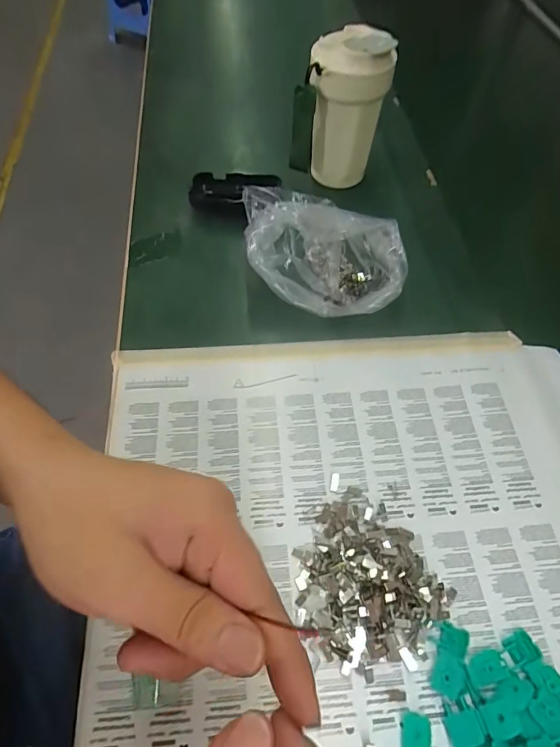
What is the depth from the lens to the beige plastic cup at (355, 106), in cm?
51.1
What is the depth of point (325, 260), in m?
0.43
